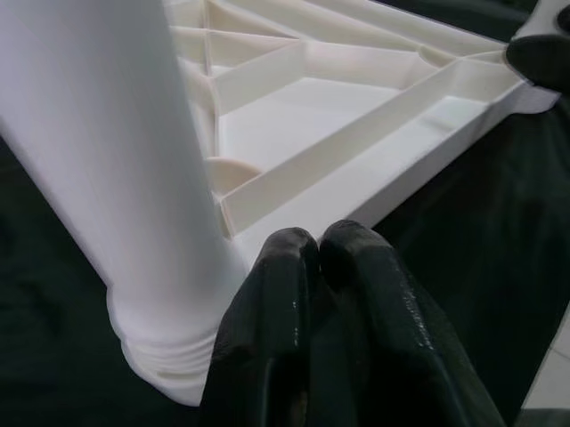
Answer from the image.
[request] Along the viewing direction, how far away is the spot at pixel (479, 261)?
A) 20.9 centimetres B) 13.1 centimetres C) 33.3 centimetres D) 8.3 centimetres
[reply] A
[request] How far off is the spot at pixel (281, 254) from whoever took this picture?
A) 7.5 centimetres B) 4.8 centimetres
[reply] A
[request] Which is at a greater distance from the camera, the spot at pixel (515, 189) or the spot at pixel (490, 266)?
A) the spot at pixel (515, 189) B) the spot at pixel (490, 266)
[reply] A
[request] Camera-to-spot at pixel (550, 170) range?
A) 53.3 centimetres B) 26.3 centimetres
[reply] B
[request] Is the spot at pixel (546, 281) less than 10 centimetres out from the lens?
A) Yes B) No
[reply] B
